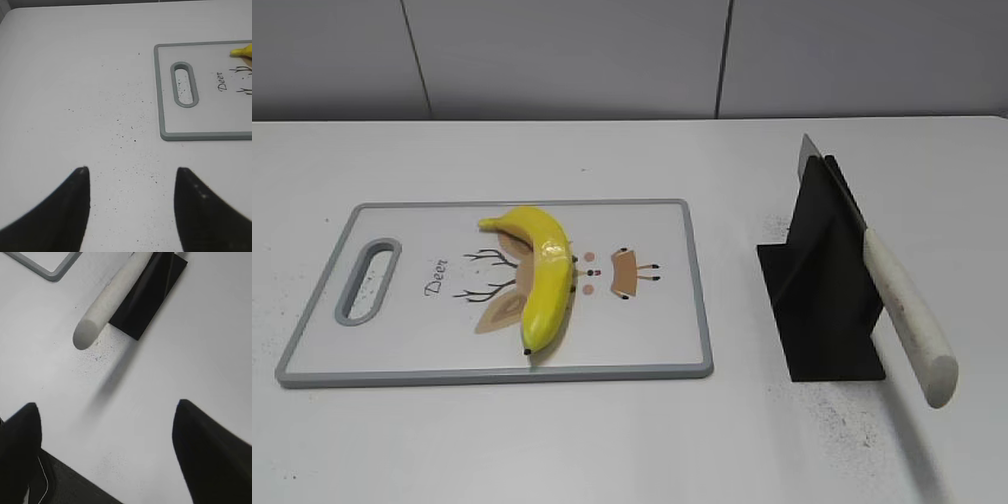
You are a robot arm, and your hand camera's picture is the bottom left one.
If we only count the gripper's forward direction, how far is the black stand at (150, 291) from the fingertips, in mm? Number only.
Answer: 285
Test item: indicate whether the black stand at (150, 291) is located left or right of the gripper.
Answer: right
